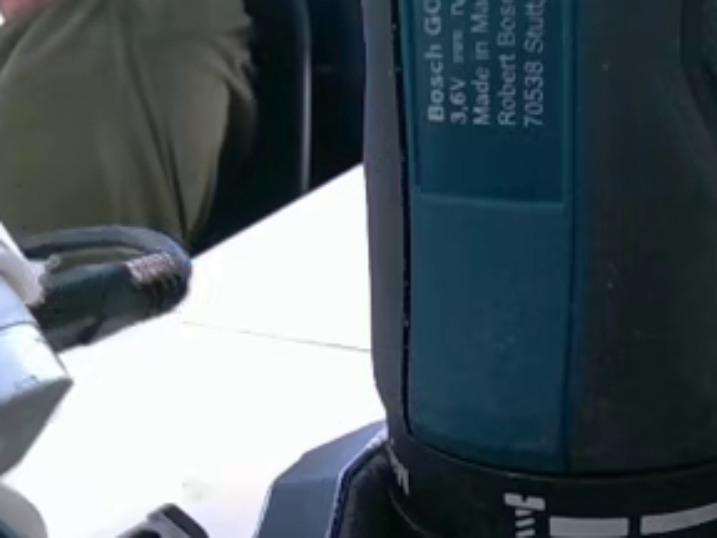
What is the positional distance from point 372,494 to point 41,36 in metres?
1.071

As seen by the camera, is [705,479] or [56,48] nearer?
[705,479]

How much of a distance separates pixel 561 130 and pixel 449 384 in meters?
0.021

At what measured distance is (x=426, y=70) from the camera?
69mm

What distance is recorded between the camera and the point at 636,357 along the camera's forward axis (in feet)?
0.220

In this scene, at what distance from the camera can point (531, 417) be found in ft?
0.228

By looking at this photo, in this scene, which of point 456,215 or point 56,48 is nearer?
point 456,215

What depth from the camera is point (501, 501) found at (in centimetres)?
7.2

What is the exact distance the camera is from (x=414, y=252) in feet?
0.241

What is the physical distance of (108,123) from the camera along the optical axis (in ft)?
3.490

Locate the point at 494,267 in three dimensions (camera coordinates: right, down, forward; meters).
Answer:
(0.010, 0.000, 0.069)

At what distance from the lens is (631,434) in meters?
0.068

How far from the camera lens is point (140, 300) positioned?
0.144 meters

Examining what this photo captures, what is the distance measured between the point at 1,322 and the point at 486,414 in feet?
0.217

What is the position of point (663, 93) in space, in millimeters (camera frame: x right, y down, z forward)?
(20, -12, 64)

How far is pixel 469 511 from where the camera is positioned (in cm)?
7.4

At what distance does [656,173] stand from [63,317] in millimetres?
96

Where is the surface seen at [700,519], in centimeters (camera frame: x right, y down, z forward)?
(2.6, 1.9, 7.0)
